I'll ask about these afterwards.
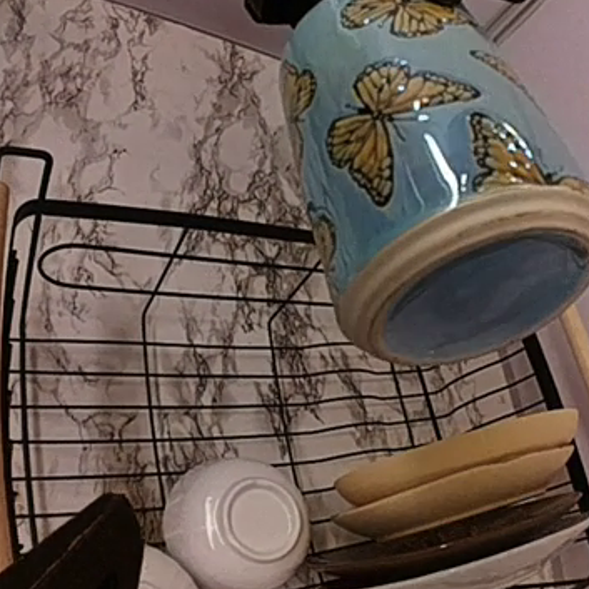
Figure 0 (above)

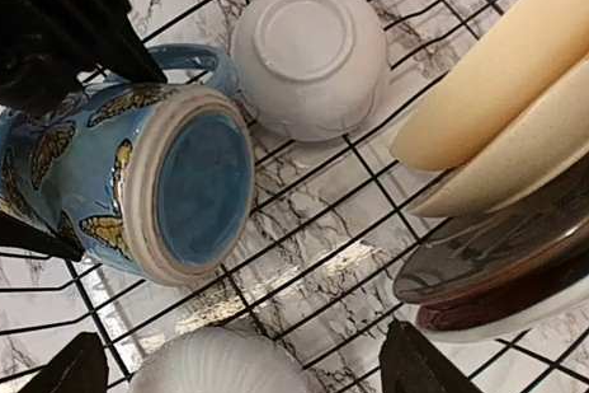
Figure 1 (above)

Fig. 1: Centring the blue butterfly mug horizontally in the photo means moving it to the right.
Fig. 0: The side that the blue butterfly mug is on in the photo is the right.
